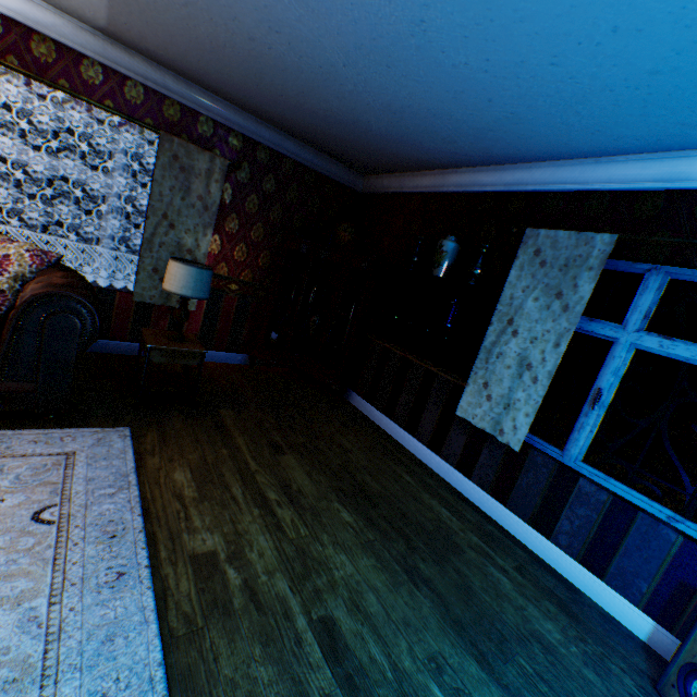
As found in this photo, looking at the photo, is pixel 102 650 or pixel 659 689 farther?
pixel 659 689

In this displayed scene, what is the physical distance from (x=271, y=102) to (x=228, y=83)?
442 millimetres

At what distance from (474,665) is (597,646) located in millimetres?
996

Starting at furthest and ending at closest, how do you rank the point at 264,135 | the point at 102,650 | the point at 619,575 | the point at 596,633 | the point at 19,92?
the point at 264,135 → the point at 19,92 → the point at 619,575 → the point at 596,633 → the point at 102,650

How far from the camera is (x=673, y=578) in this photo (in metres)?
2.29

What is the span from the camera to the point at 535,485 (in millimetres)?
3012

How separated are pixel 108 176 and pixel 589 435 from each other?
5.35m

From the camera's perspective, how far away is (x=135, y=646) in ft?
4.78

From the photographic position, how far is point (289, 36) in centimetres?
246

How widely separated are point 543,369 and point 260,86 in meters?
3.71

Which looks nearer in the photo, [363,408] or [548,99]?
[548,99]

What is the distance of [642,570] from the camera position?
2412 mm

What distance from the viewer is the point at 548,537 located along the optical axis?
2.89 m

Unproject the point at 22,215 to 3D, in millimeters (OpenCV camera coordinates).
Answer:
(-19655, -8039, 21000)

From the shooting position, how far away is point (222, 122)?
4102mm

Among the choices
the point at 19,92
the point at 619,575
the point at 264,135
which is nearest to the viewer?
the point at 619,575

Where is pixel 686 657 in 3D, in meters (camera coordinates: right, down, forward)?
(1.88, 1.72, 1.94)

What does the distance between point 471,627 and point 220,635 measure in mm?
1428

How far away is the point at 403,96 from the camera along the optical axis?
2.78 metres

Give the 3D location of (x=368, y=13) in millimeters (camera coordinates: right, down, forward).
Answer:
(117, -1944, 2023)

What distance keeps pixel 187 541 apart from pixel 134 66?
4409 mm

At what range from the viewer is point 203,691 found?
1415 millimetres

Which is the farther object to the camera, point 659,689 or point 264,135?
point 264,135
